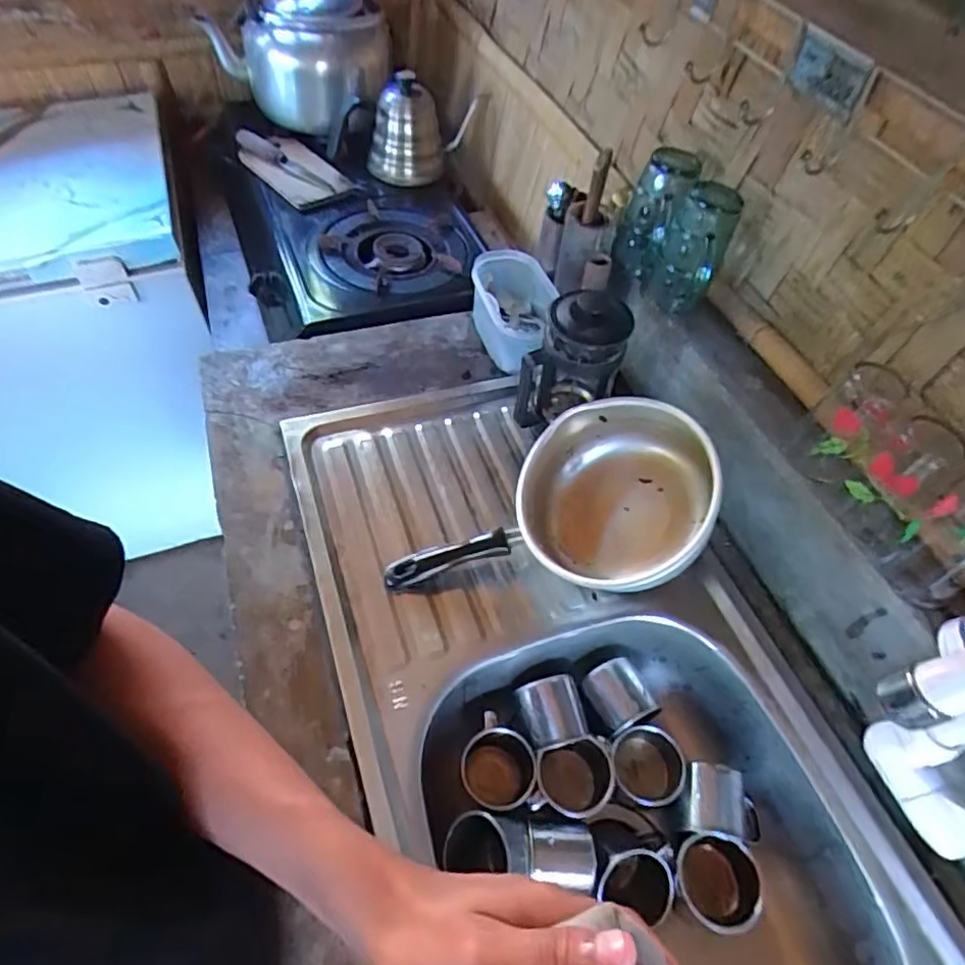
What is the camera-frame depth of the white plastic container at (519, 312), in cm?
79.9
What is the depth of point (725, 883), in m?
0.510
